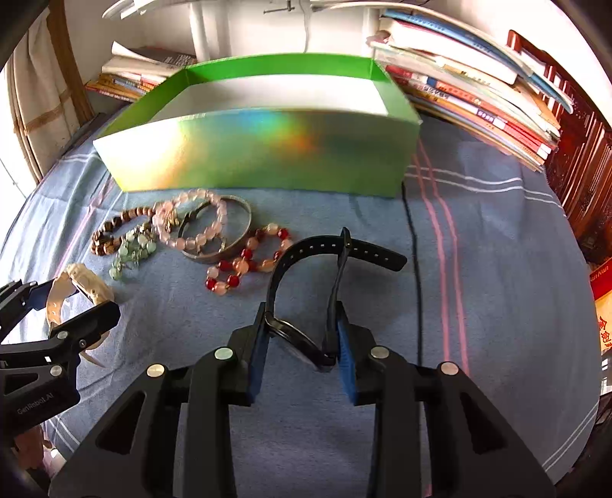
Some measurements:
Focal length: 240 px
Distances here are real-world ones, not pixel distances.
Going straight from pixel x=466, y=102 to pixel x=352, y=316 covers 33.2 centimeters.
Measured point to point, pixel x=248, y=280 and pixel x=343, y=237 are 6.5 centimeters apart.
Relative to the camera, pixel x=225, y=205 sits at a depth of 17.2 centimeters.
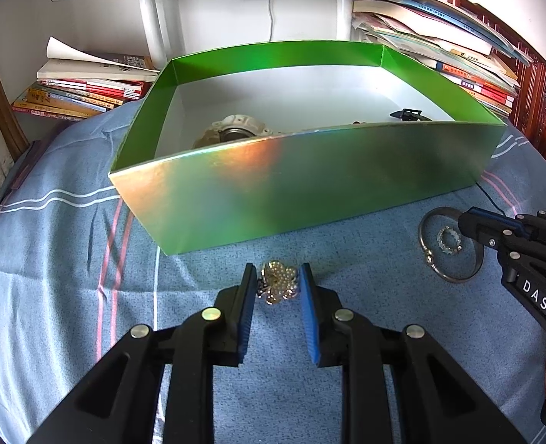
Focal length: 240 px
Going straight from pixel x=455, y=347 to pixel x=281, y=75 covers 30.8 centimeters.
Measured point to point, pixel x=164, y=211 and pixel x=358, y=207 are 11.4 centimeters apart.
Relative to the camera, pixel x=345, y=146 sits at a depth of 10.0 centimeters.
